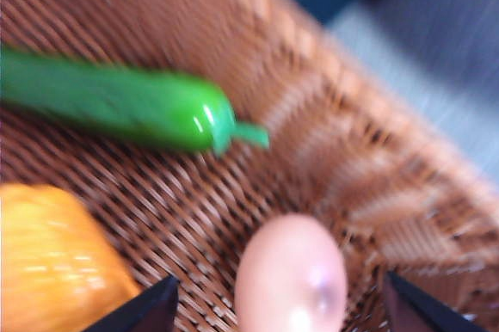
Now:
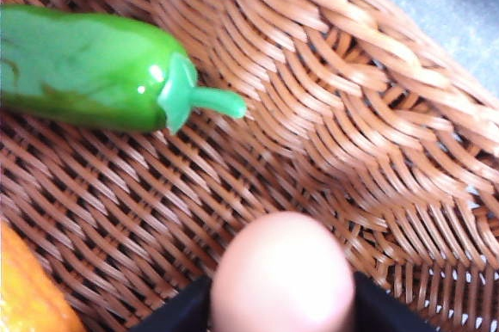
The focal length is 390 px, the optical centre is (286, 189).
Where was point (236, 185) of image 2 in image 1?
[258, 193]
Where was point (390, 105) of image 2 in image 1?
[368, 139]
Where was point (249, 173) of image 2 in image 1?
[268, 185]
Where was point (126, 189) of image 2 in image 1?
[178, 193]
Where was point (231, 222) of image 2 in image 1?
[254, 221]
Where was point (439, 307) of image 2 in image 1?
hidden
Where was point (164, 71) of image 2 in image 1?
[214, 112]
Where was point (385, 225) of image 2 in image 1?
[368, 232]
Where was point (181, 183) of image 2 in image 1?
[218, 190]
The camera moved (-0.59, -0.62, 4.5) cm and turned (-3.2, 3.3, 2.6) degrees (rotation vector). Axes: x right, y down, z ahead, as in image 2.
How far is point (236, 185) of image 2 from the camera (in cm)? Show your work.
Match in image 1: (258, 193)
Lens distortion: small
Corrected for the turn = (258, 193) rotated by (3.2, -3.3, -2.6) degrees = (235, 173)
Parallax in y = 173 − 185 = -12 px
Pixels from centre = 173 − 189 = -16 px
Depth = (focal length × move down − pixels from centre × move ahead) ÷ parallax = (390 × (-0.62) − (-16) × 4.5) ÷ (-12) = (-241.8 − (-72)) ÷ (-12) = -169.8 ÷ (-12) = 14.2 cm
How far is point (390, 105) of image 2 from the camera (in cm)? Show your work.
Match in image 1: (368, 139)
Lens distortion: small
Corrected for the turn = (368, 139) rotated by (3.2, -3.3, -2.6) degrees = (343, 114)
Parallax in x = 343 − 390 = -47 px
Pixels from centre = 343 − 286 = 57 px
Depth = (focal length × move right − pixels from centre × move ahead) ÷ parallax = (390 × (-0.59) − 57 × 4.5) ÷ (-47) = (-230.1 − 256.5) ÷ (-47) = -486.6 ÷ (-47) = 10.4 cm
